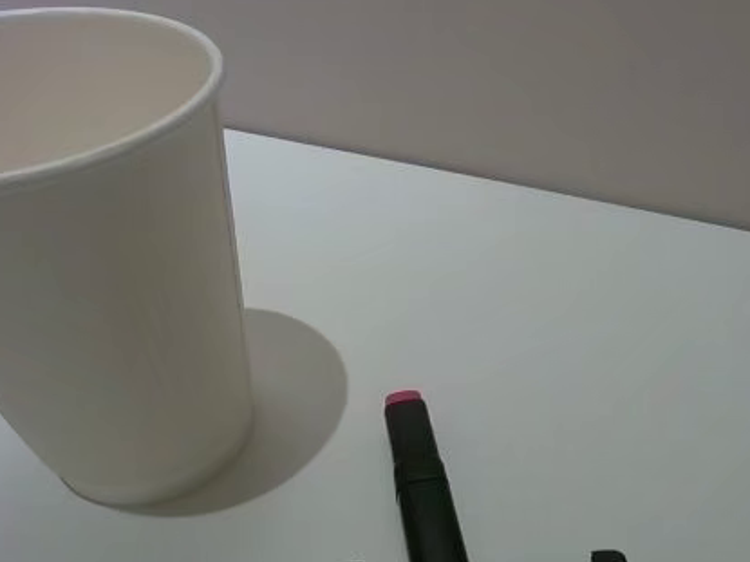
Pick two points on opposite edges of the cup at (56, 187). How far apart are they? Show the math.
Actual size: about 13.3 cm
Edge pixels: (40, 10), (84, 496)
Size in the image = sqrt((84 - 40)^2 + (496 - 10)^2) = 488 px
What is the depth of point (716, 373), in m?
0.270
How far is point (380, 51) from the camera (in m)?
0.323
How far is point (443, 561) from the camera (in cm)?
19.4
